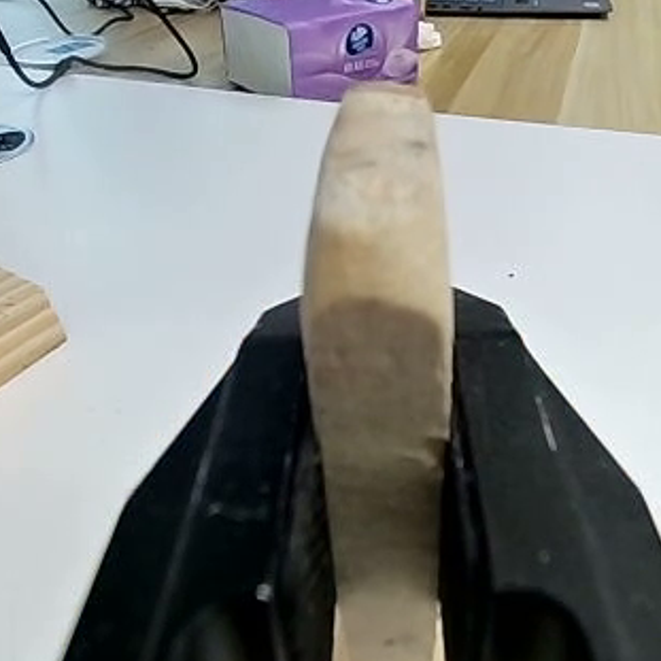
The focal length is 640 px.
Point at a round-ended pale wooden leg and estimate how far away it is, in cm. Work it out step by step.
Location: (375, 285)
Edge pixels: (317, 430), (447, 430)
Apparent size = 447 - 317 = 130 px
Real size: about 1.2 cm
Depth = focal length * real size / apparent size = 640 * 1.2 / 130 = 5.9 cm
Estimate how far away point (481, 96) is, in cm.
47.4
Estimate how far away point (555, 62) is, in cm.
52.8
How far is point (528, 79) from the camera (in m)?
0.497
